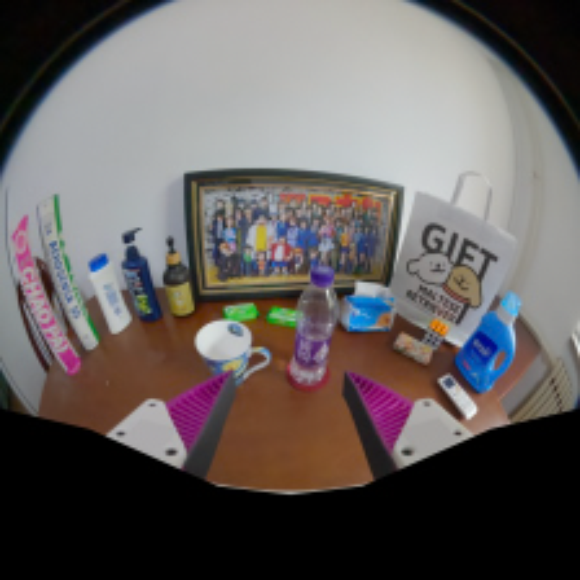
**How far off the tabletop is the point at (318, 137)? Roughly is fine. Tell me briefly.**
Its height is 0.44 m.

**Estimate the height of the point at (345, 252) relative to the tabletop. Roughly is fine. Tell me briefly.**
It's 0.13 m up.

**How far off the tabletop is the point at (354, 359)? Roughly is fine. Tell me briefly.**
It's 0.00 m up.

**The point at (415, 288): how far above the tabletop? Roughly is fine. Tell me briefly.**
It's 0.10 m up.

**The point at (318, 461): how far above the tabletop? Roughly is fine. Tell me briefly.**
Its height is 0.00 m.

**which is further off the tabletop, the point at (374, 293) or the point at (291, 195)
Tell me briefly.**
It's the point at (291, 195).

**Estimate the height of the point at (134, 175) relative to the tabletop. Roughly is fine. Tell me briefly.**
Its height is 0.36 m.

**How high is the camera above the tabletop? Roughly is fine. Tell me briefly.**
The camera is at 0.37 m.

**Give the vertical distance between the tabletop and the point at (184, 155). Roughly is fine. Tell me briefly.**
It's 0.39 m up.

